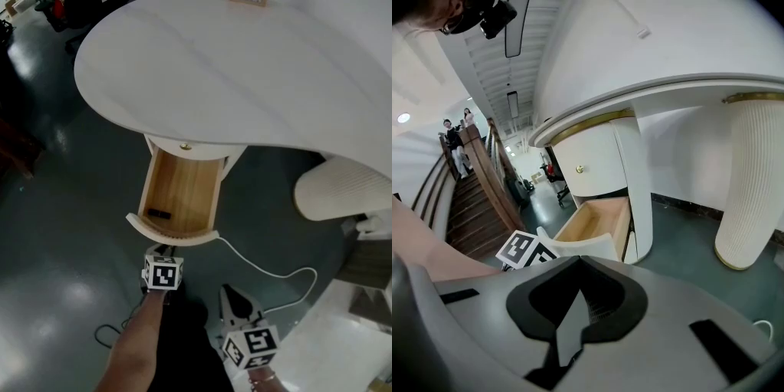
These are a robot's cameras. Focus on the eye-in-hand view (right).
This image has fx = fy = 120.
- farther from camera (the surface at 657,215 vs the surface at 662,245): the surface at 657,215
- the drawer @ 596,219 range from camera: 55.5 centimetres
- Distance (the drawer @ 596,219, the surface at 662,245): 44.4 centimetres
